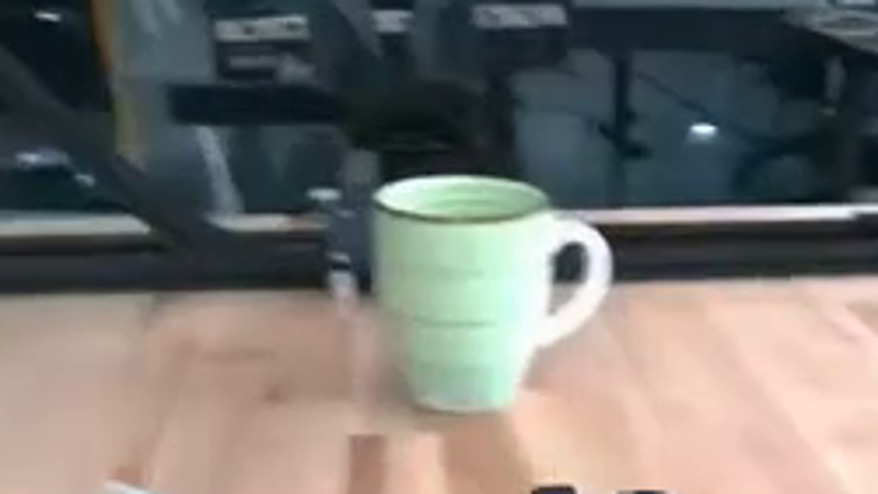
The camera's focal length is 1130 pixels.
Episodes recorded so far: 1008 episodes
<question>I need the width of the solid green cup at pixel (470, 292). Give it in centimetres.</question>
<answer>12.9 cm.</answer>
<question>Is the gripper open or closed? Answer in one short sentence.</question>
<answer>I can't tell, because the gripper's fingers aren't clearly visible in the photo.</answer>
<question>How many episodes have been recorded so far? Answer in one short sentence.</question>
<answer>So far, 1008 episodes have been recorded.</answer>
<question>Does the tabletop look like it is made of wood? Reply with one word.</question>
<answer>Yes</answer>
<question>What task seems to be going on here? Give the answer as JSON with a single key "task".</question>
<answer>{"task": "unclear, possibly approaching a mug on a table"}</answer>
